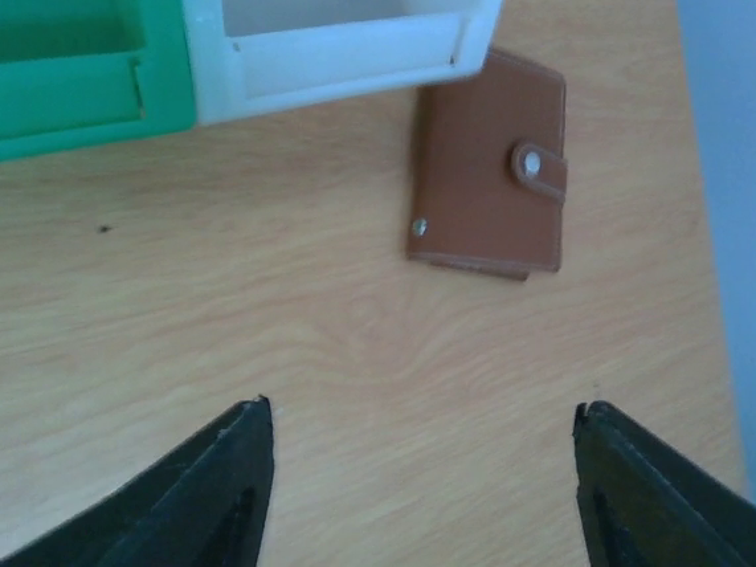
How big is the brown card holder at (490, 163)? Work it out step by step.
True size ~ 10.7 cm
Edge pixels: (482, 271), (502, 52)
Size in pixels = sqrt((502 - 482)**2 + (271 - 52)**2) = 220 px
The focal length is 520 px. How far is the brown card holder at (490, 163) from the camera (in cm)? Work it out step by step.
Depth = focal length * true size / size in pixels = 520 * 10.7 / 220 = 25.3 cm
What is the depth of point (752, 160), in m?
0.35
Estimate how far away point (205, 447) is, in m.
0.07
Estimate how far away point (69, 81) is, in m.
0.14
